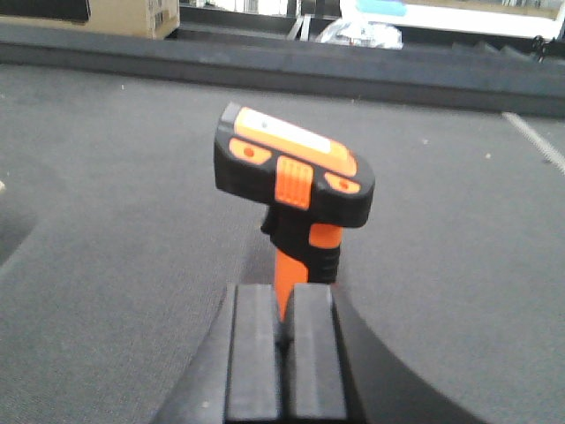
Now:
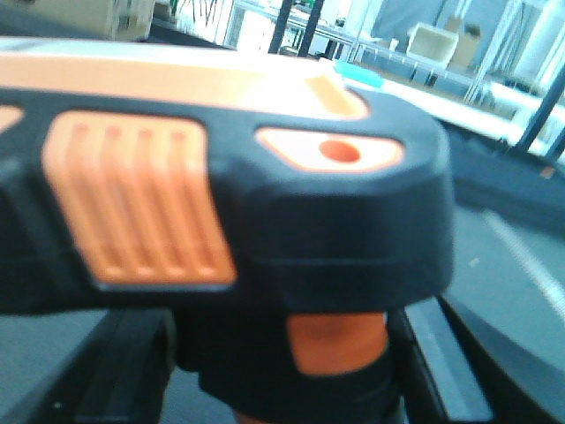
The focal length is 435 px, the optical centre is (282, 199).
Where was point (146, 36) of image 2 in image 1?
[178, 26]
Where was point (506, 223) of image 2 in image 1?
[526, 120]
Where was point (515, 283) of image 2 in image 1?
[527, 167]
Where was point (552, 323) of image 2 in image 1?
[558, 192]
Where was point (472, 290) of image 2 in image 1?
[484, 177]
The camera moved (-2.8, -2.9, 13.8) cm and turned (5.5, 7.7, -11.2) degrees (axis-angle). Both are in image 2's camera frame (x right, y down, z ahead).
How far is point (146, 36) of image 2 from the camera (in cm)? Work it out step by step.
Same point in image 1: (178, 26)
Lens distortion: small
Without the rotation = (178, 26) rotated by (-5.5, -7.7, 11.2) degrees = (151, 45)
Parallax in y = 45 - 36 = 9 px, too small to triangulate
Depth by eye ~ 99.5 cm
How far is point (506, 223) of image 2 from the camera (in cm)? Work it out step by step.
Same point in image 1: (526, 120)
Lens distortion: small
Without the rotation = (526, 120) rotated by (-5.5, -7.7, 11.2) degrees = (459, 206)
Parallax in x = 459 - 506 = -47 px
Pixels from centre = 459 - 282 = 177 px
Depth = (focal length * move right - pixels from centre * move ahead) / parallax = (435 * (-2.8) - 177 * 13.8) / (-47) = (-1218 - 2442.6) / (-47) = -3660.6 / (-47) = 77.9 cm
